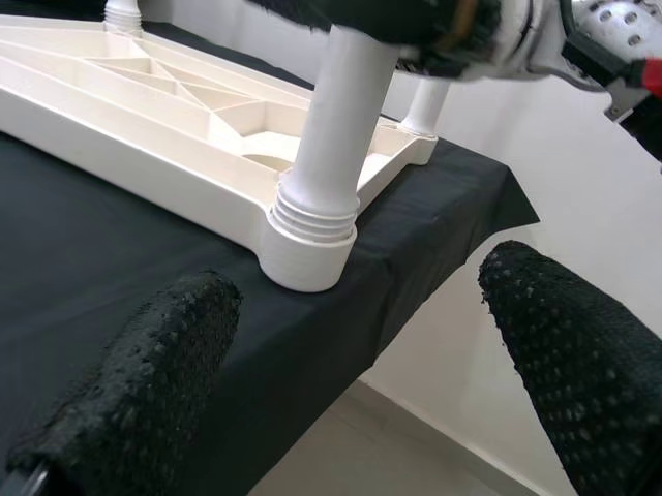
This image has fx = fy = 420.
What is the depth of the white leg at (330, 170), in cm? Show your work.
True size ≈ 16.0 cm
Opposite edges: (292, 287), (374, 40)
Size in the image = √((374 - 292)² + (287 - 40)²) = 260 px
Distance = focal length · true size / size in the image = 420 · 16.0 / 260 = 25.8 cm
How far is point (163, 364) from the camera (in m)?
0.06
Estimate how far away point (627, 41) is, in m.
0.25
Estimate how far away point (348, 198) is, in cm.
27.0
